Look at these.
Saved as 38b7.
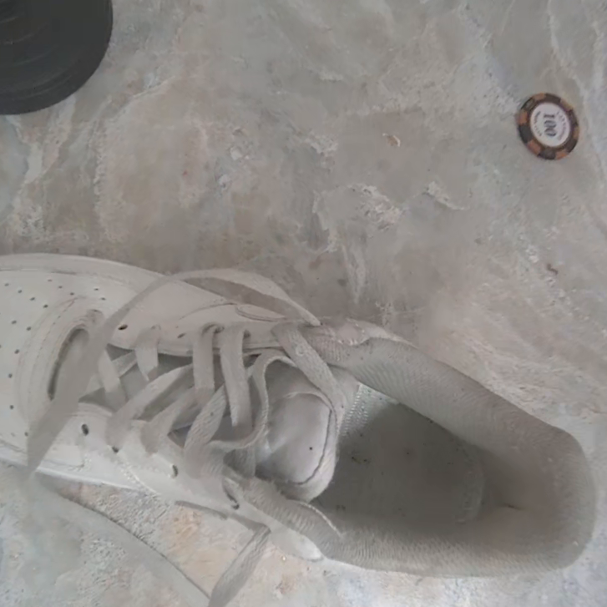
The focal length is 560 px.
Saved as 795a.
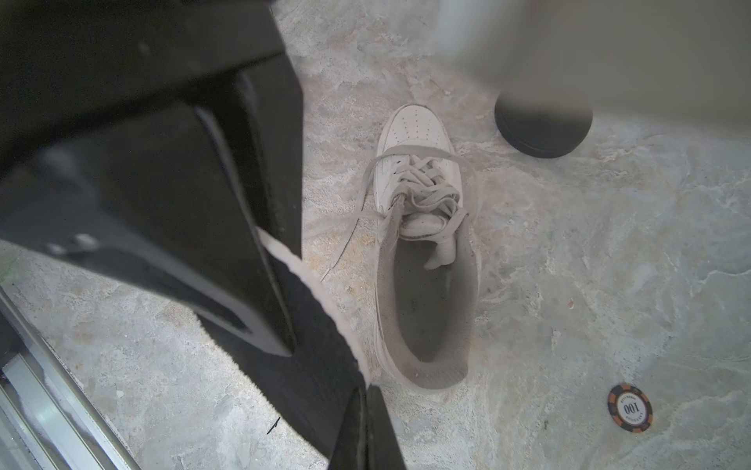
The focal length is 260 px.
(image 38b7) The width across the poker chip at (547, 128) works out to 40 mm.
